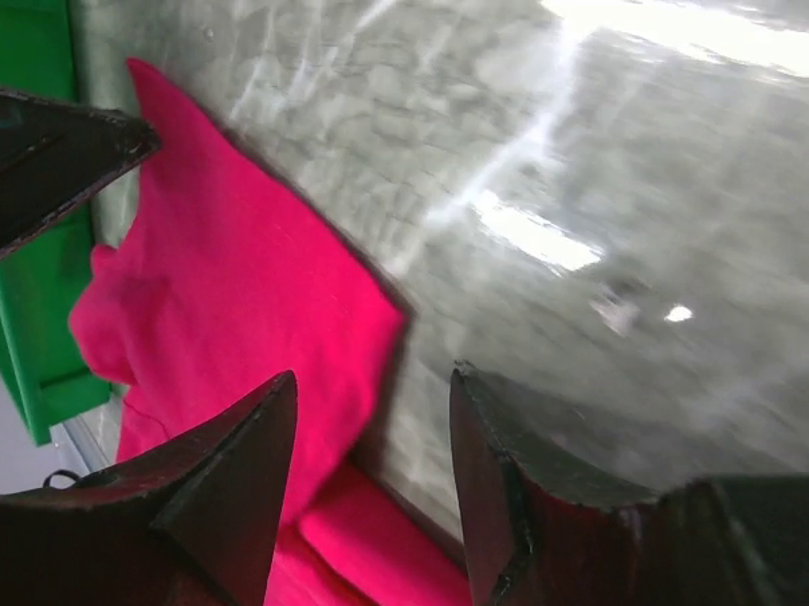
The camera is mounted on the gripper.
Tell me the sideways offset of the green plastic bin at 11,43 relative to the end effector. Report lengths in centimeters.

I'd say 19.1 cm to the left.

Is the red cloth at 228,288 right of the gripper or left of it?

Left.

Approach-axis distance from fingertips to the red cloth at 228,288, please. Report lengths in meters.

Roughly 0.073 m ahead of the tips.

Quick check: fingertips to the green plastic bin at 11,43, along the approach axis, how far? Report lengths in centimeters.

Roughly 19.7 cm.

